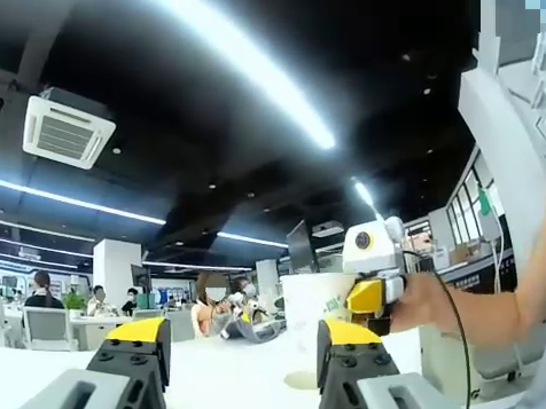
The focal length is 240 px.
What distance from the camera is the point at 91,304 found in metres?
2.849

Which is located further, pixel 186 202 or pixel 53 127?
pixel 186 202

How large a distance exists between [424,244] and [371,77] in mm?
4784

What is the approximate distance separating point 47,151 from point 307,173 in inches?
139.89

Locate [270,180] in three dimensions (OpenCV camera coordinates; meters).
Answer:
(-0.043, -0.372, 3.747)

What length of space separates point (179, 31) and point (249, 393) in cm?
208.5

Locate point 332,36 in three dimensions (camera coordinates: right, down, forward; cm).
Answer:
(54.0, -143.5, 165.9)

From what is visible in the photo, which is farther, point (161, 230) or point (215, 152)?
point (161, 230)

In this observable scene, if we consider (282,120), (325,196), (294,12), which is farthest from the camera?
(325,196)

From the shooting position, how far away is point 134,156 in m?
2.554

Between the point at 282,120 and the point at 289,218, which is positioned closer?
the point at 282,120

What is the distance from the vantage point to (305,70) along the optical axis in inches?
78.72

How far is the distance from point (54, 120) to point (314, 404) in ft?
8.360

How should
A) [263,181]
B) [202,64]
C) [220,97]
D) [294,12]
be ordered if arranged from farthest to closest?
[263,181]
[220,97]
[202,64]
[294,12]

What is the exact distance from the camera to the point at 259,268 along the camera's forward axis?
6882 mm

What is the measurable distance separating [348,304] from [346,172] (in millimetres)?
3937

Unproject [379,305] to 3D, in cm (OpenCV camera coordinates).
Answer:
(9.3, 8.4, 18.0)

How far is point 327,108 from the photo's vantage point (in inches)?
98.66

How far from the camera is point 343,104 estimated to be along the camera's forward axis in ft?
8.124

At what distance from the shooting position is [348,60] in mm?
1913

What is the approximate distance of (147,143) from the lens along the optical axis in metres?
2.429

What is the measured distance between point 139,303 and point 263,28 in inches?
154.39

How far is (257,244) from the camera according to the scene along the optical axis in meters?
6.339
